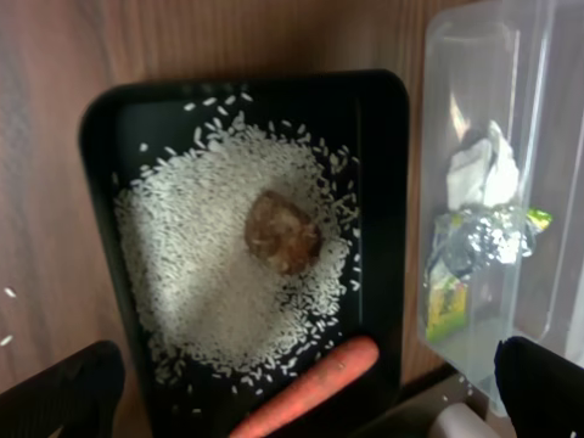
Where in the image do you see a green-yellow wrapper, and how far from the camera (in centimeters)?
[443,303], 35.9 centimeters

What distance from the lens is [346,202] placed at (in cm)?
29.3

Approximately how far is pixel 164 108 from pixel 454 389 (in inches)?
16.60

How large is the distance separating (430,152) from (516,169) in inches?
3.22

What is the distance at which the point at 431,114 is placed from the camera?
30.8 centimetres

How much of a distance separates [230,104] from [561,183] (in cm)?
29.1

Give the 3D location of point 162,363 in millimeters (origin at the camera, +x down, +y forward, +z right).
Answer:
(93, 258, -83)

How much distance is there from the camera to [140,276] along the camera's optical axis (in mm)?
236

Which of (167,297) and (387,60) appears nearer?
(167,297)

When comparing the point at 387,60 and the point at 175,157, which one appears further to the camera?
the point at 387,60

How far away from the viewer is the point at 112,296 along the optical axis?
23.4 centimetres

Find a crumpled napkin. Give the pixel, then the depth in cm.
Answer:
[481, 169], 33.1 cm

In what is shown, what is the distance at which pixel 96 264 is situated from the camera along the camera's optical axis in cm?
22.6

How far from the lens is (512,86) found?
30.3cm

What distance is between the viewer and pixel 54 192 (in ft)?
0.677

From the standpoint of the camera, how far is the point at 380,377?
332 millimetres

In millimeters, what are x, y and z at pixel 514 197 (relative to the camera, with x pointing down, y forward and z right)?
(-19, 333, 193)

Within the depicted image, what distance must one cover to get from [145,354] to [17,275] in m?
0.085

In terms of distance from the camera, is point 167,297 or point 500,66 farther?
point 500,66
